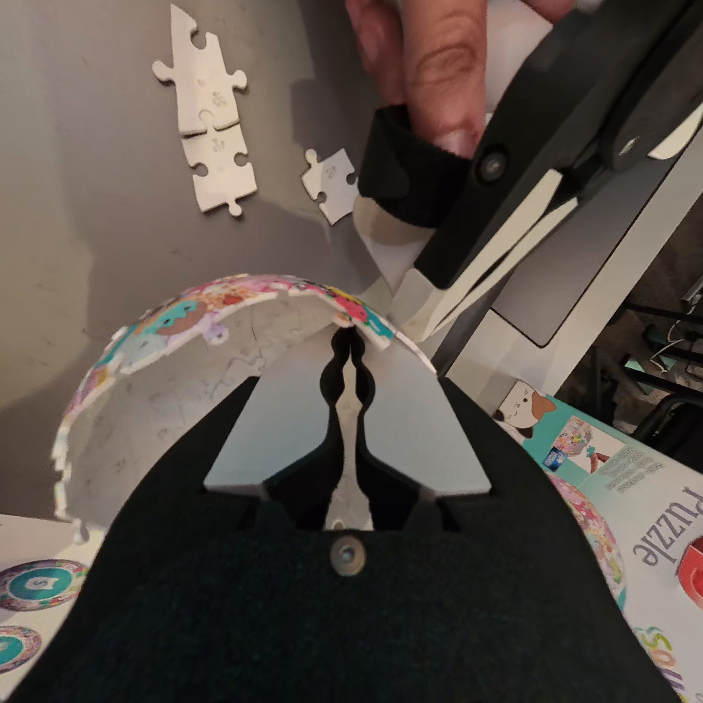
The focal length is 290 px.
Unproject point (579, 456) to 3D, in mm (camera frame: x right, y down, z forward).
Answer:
(172, 79, 223)

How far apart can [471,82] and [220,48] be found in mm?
108

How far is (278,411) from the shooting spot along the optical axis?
0.082 m

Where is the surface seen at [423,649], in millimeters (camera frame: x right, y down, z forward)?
(10, 40, 40)

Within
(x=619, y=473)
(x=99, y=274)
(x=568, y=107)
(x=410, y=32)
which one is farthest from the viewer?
(x=619, y=473)

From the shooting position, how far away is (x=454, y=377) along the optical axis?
0.248 metres

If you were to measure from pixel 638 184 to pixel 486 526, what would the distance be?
0.329 meters

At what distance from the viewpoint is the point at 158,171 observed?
0.418ft

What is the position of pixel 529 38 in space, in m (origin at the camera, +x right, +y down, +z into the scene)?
(0.050, -0.088, 0.083)

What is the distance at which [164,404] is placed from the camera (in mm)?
126

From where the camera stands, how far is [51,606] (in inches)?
7.21

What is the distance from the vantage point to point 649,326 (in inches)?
66.00

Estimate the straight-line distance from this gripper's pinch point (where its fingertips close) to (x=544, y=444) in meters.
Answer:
0.209

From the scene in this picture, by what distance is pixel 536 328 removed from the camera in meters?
0.264

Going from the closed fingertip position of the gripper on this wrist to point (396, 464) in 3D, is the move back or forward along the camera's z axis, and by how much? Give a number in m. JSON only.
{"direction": "back", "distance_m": 0.075}

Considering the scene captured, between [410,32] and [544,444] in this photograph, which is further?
[544,444]

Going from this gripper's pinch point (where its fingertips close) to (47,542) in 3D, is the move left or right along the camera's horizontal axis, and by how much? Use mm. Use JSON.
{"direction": "left", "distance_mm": 172}

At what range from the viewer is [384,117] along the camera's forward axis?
0.276ft

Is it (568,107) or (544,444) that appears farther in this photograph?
(544,444)

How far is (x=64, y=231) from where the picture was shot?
0.404 ft

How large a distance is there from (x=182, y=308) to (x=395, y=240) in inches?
3.01

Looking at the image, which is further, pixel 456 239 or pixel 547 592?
pixel 456 239

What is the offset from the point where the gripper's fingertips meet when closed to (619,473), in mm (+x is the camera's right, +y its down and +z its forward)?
(184, 94, 59)

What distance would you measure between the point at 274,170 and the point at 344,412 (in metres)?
0.155

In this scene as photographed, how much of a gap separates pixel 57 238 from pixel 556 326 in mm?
349

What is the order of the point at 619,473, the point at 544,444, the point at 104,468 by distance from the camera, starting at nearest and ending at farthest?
the point at 104,468 → the point at 619,473 → the point at 544,444

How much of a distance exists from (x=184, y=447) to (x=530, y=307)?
270 mm
